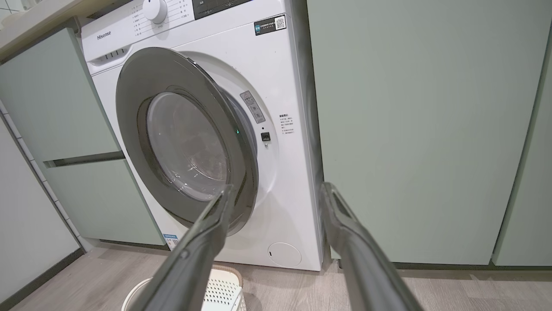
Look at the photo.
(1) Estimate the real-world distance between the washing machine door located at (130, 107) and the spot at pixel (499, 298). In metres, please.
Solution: Looks like 1.12 metres.
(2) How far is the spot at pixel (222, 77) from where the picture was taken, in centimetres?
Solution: The depth is 51 centimetres.
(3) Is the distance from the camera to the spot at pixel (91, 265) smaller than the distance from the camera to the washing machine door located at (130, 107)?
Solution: No.
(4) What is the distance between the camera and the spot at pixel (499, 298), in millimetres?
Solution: 508 millimetres.
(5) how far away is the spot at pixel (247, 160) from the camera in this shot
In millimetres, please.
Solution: It's about 455 millimetres away.
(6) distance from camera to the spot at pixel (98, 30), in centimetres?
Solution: I'd estimate 55 centimetres.
